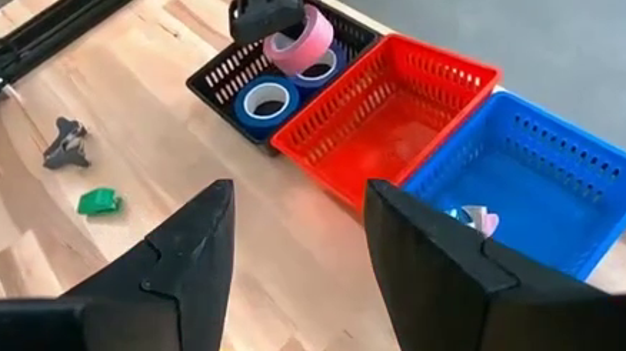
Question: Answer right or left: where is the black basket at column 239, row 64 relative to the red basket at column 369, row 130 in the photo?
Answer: left

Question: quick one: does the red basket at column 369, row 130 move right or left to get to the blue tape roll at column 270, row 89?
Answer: left

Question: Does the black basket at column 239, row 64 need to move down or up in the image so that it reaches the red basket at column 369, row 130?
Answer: down

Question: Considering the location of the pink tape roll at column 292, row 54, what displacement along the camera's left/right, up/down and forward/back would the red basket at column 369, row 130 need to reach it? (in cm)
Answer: 7.1 cm to the left, 6.8 cm up, 0.5 cm back

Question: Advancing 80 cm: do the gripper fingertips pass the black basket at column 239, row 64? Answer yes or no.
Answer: yes

